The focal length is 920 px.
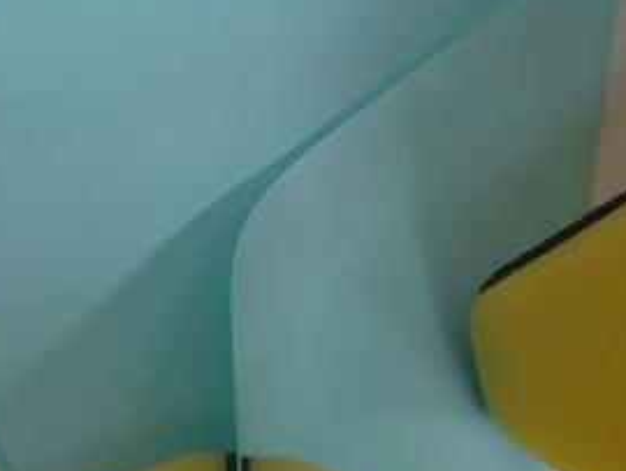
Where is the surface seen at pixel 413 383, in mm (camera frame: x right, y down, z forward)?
(11, 16, 105)

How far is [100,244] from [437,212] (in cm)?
3.9

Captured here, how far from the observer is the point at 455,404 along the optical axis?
106 mm

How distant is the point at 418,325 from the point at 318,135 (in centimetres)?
2.4

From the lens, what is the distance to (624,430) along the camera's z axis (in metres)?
0.081

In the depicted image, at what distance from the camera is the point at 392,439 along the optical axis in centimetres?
10.4

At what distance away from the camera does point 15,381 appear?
9.4 cm

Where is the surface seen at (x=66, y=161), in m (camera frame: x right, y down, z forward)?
(-0.027, -0.008, 0.097)

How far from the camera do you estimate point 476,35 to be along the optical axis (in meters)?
0.112

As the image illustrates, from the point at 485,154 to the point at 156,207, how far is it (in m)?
0.039

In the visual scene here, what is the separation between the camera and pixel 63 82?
9.8 centimetres

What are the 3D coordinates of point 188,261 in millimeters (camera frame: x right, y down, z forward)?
(-14, 3, 100)

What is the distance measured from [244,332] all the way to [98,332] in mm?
16

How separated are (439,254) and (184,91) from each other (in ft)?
0.113

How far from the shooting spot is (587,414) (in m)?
0.086

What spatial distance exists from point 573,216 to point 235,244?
0.041 metres

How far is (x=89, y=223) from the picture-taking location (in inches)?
3.84

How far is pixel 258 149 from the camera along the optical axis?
0.103m
